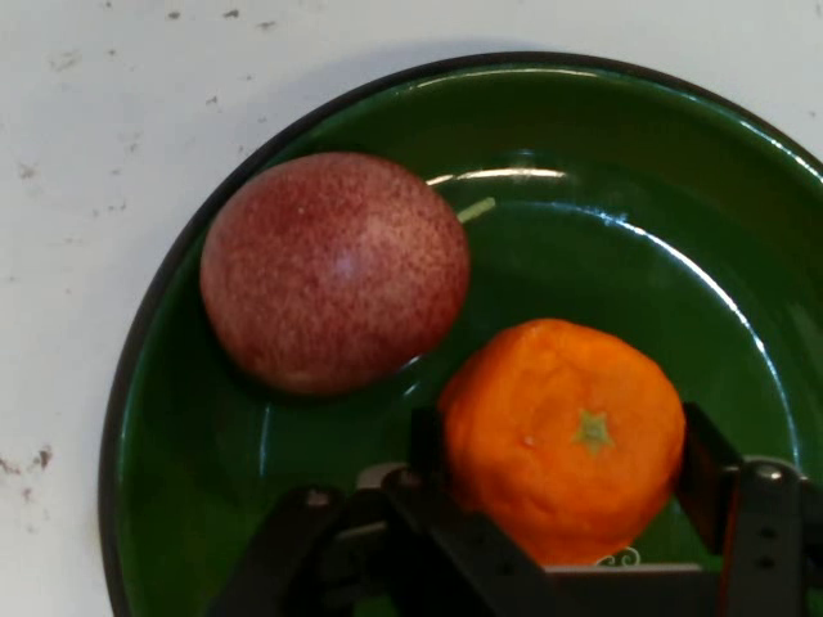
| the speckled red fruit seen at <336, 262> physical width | 6.6 cm |
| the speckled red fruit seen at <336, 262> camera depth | 17.6 cm |
